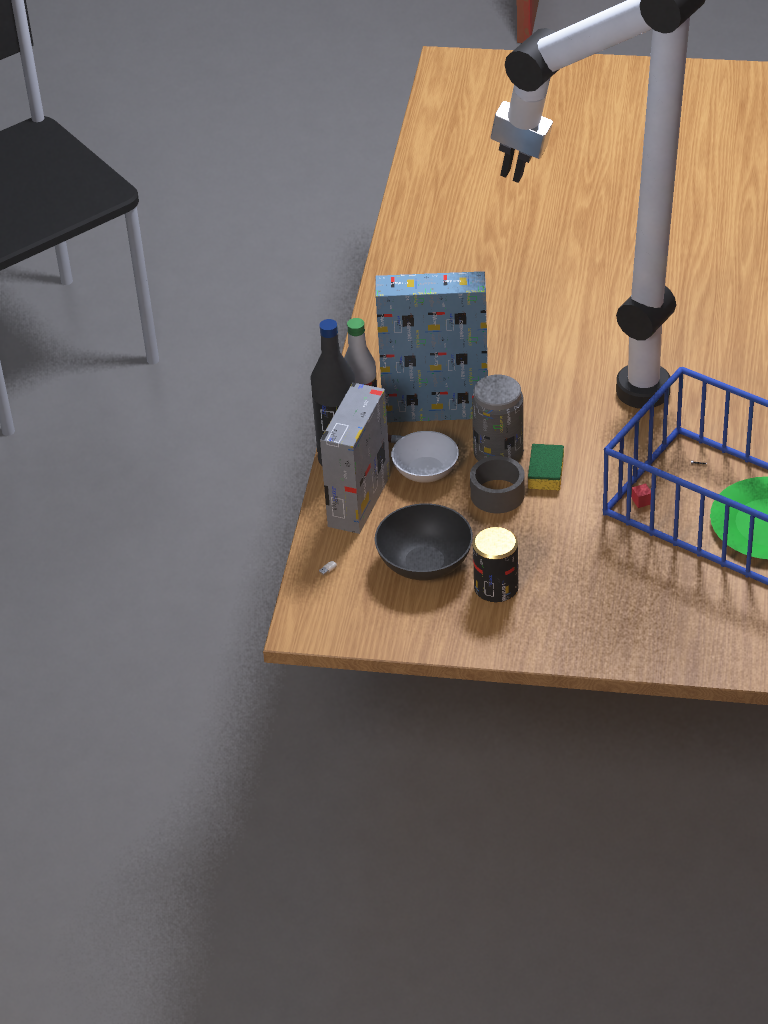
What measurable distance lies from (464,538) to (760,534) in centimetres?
50.1

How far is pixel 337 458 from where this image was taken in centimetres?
390.4

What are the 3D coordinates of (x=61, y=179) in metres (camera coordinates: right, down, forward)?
(-0.697, -0.719, 5.068)

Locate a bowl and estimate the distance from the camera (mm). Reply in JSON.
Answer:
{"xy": [423, 541], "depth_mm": 3983}

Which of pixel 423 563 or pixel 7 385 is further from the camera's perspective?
pixel 7 385

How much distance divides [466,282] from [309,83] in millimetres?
2235

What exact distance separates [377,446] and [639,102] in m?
1.298

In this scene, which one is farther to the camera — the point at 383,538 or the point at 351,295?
the point at 351,295

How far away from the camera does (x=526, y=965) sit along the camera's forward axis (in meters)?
4.085

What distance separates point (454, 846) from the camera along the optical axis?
428.2 cm

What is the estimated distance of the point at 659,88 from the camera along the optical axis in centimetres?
375.2

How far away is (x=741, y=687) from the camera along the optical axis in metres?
3.717

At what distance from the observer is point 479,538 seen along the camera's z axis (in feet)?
12.574

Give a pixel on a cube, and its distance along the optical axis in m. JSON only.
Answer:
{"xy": [641, 495], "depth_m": 4.010}

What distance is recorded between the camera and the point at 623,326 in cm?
411.2

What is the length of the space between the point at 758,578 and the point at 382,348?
77.0 centimetres

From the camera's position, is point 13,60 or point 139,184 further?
point 13,60

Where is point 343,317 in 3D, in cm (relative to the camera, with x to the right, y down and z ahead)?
(-9.4, -44.9, 541.1)

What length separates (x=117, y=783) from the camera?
14.528ft
